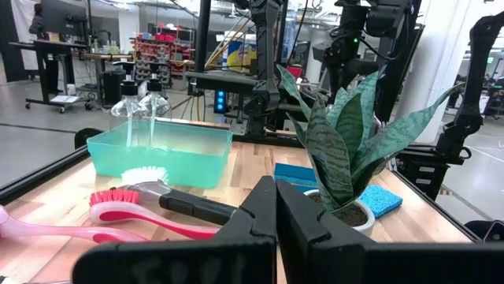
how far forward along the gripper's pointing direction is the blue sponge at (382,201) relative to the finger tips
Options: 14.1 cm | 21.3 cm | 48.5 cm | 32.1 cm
32.1 cm

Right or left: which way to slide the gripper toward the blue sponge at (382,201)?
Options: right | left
right

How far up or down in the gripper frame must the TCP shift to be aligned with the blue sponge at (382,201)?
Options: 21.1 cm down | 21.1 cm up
21.1 cm down

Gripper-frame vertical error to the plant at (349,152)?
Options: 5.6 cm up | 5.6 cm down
5.6 cm down

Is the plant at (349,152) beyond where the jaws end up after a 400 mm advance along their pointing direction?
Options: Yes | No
No

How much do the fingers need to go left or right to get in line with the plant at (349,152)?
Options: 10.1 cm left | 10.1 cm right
10.1 cm right

